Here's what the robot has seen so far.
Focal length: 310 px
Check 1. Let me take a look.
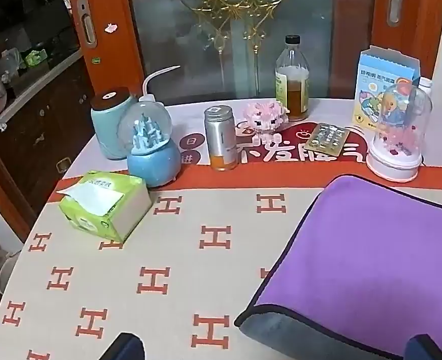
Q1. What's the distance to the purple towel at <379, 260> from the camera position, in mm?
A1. 373 millimeters.

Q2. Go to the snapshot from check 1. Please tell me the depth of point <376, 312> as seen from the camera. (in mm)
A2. 317 millimeters.

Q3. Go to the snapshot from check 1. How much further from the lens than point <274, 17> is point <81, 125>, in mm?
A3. 1162 millimeters.

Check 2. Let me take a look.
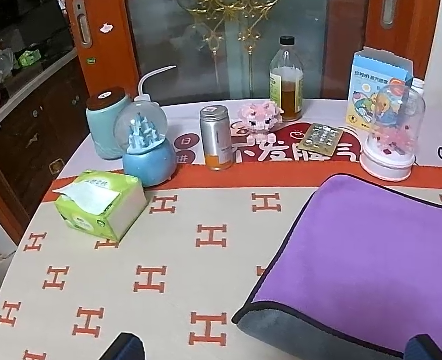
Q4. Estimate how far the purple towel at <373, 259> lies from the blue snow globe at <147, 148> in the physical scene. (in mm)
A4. 405 millimeters.

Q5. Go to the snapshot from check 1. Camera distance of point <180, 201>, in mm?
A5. 526 millimeters.

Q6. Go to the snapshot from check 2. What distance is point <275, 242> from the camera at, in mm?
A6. 432 millimeters.

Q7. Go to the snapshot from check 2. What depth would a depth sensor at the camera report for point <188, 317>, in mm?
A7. 358 millimeters.

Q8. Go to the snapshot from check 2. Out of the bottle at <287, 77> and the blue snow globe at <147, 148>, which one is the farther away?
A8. The bottle.

